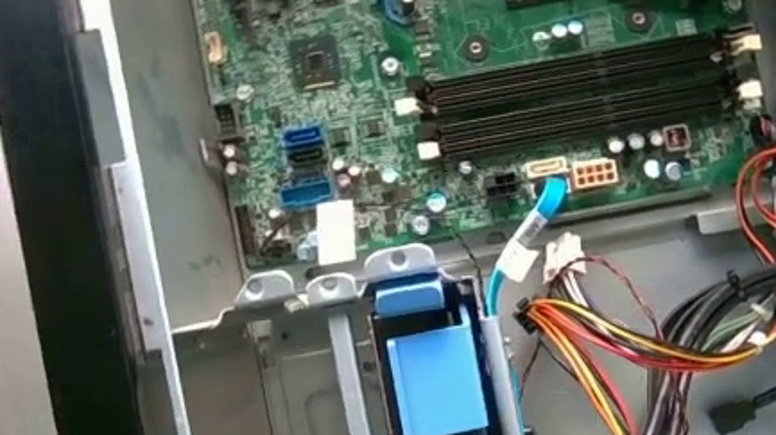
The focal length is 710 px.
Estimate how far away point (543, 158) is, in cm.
31.4
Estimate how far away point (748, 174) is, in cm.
30.4
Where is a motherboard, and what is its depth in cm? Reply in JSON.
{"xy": [436, 36], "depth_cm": 31.5}
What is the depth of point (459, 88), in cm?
30.9
